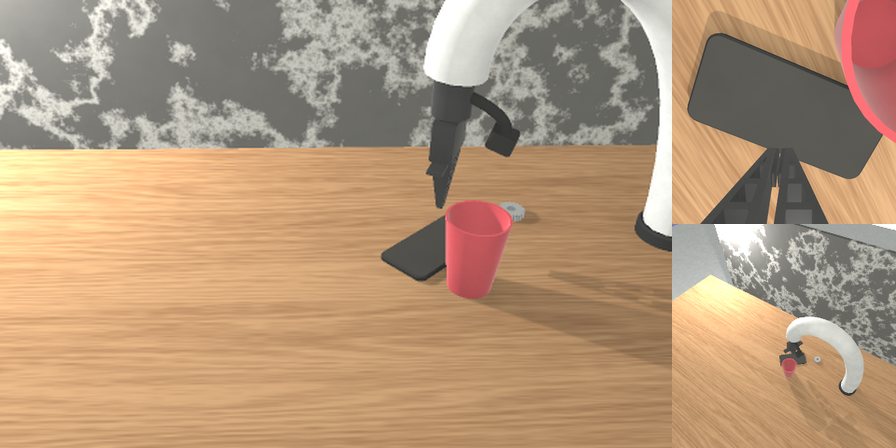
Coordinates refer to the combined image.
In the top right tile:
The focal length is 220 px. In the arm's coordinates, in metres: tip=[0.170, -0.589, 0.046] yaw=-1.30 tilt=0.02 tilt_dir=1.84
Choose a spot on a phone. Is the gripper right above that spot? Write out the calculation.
Phone: pixel (781, 106)
Where the gripper would land: (787, 114)
Error right in the picture ≈ -0.005 m
Error up in the picture ≈ 0.007 m
Picture right, in the arm's axes = (cos(yaw), sin(yaw)) = (cos(-1.30), sin(-1.30)) = (0.267, -0.964)
Picture up, in the arm's axes = (-sin(yaw), cos(yaw)) = (0.964, 0.267)
Move = error right * picture right + error up * picture up = -0.005 * (0.267, -0.964) + 0.007 * (0.964, 0.267) = (0.005, 0.007) m
Target = tip + move = (0.170, -0.589) + (0.005, 0.007) = (0.175, -0.582) m
Distance to move = sqrt(0.005^2 + 0.007^2) = 0.009 m
Lined up (within 0.02 m)? 0.009 < 0.02, so yes
